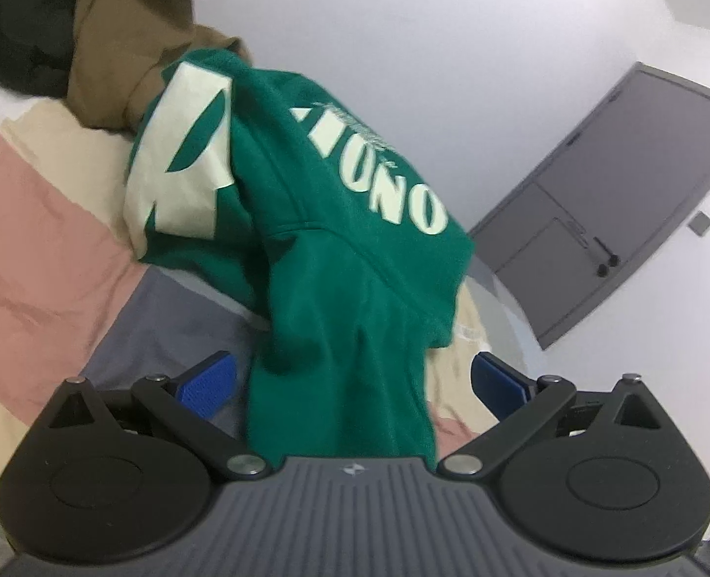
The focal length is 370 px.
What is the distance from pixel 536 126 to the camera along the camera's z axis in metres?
1.680

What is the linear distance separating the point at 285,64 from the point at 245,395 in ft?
5.187

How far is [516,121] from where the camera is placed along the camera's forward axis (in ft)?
5.459

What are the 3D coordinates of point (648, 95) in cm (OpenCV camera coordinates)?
(161.5, -105.0, 132.9)

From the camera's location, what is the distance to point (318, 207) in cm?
33.0

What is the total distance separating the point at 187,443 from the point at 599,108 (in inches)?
92.26

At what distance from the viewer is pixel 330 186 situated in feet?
1.118

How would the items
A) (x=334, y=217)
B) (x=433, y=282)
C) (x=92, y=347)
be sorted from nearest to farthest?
(x=92, y=347), (x=334, y=217), (x=433, y=282)

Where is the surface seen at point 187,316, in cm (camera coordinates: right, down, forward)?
(-12.5, 2.1, 25.5)

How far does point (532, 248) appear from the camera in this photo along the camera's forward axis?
1687 mm

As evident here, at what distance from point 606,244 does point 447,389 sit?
1.408 meters

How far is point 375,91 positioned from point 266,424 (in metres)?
1.641

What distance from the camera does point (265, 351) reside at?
11.03 inches

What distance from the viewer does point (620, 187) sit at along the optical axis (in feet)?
4.510

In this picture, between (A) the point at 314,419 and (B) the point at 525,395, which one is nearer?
(B) the point at 525,395

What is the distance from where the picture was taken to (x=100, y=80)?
26.8 centimetres

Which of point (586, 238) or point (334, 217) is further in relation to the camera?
point (586, 238)

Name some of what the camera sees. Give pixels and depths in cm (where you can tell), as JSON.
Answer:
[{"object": "cream panel", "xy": [78, 145], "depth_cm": 25.7}, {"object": "black garment", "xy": [8, 16]}, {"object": "bed", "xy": [37, 217]}, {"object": "grey door", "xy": [627, 198], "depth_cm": 133.0}, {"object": "green sweatshirt", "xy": [336, 265]}, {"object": "brown garment", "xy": [121, 54], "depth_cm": 27.8}]
